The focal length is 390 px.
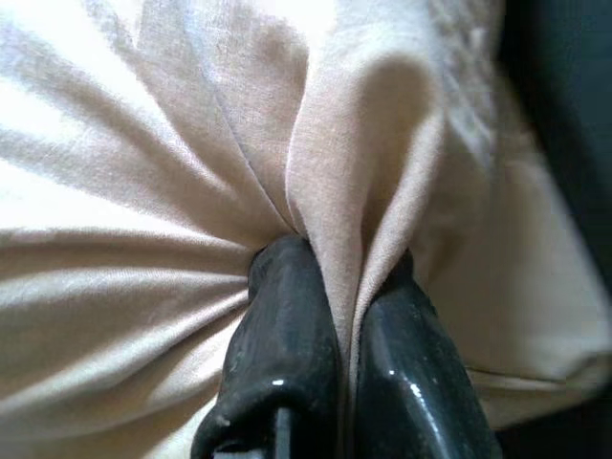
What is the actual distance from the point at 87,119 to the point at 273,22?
44 millimetres

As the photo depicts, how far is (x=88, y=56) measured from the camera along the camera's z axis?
0.268 feet

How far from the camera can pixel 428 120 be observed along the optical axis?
0.065 m

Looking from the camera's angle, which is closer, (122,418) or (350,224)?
(350,224)

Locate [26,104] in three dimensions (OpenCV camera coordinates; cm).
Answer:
(-5.8, -2.5, 7.9)

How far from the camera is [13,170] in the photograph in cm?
7.8

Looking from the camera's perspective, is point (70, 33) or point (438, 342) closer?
point (438, 342)

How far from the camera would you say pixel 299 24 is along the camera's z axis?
74mm

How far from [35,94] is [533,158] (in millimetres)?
306

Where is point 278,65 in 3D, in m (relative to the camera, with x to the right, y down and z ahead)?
(-0.005, -0.034, 0.080)

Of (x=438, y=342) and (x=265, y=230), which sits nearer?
(x=438, y=342)

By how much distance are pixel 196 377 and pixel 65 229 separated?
0.140 ft

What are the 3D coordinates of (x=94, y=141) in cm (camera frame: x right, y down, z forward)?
(-4.4, -1.8, 7.9)

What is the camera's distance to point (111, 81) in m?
0.082

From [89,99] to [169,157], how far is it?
0.020 m

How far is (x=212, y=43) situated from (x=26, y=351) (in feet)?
0.248

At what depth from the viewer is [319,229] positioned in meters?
0.065

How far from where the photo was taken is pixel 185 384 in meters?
0.087

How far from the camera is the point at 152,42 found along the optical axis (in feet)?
0.269

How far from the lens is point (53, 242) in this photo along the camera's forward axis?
77 mm
